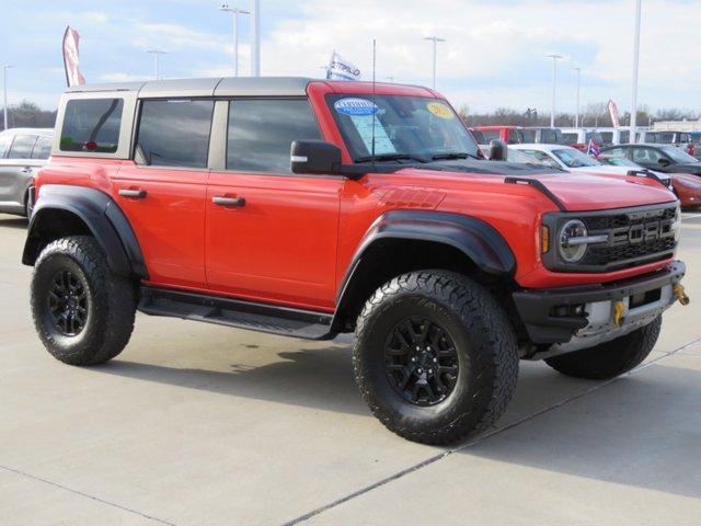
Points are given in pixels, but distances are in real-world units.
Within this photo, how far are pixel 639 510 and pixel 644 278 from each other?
1518 mm

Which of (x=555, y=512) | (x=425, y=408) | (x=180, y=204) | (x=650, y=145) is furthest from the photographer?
(x=650, y=145)

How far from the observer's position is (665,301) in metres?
5.21

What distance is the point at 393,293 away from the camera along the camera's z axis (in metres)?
4.77

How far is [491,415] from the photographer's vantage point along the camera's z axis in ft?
15.0

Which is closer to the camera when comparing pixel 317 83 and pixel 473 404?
pixel 473 404

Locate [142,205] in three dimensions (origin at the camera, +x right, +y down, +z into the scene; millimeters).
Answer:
(-1342, -372, 5941)

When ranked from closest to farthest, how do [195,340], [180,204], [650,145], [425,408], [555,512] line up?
[555,512], [425,408], [180,204], [195,340], [650,145]

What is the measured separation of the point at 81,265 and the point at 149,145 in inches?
36.1

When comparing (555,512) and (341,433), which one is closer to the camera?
(555,512)

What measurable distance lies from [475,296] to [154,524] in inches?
73.8

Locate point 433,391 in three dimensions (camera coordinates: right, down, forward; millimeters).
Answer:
(431, 671, 4789)

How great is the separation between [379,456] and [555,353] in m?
1.07

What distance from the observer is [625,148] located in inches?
888

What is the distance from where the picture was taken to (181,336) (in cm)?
735

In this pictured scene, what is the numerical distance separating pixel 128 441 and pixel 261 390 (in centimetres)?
118

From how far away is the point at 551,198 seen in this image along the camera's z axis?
4.49 meters

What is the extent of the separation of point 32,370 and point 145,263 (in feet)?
3.60

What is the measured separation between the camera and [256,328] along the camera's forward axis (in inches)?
213

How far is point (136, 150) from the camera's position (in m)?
6.16

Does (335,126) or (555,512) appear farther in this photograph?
(335,126)

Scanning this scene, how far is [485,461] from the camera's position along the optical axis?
4.54 meters

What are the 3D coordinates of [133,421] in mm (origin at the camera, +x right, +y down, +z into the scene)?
(-1212, 882, 5121)
